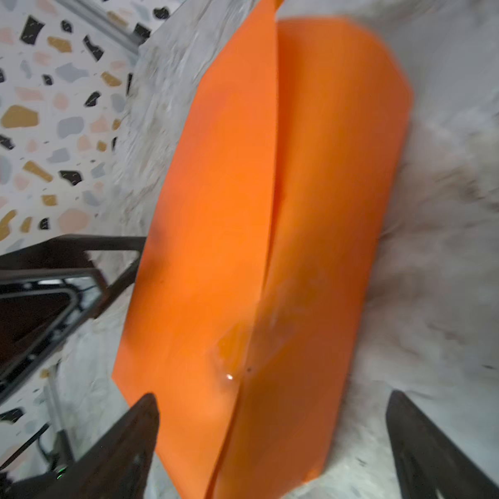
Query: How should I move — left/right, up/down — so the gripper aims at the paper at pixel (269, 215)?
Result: 0.002 metres left / 0.049 metres up
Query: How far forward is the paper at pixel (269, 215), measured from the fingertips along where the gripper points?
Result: 0.041 metres
